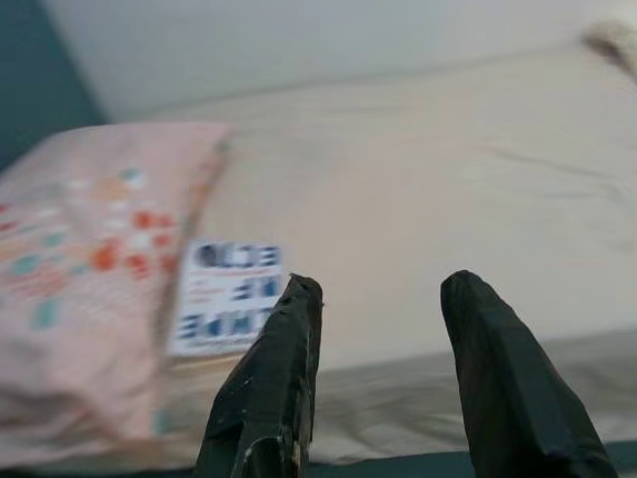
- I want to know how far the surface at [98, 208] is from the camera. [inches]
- 25.7 inches.
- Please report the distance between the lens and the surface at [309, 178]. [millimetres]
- 837 millimetres.
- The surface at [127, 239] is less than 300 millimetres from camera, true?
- No.
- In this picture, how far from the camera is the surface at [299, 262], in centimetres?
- 67.8 centimetres.
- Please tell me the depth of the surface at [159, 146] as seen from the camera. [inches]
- 31.8 inches.
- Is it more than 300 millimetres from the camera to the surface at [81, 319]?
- Yes.
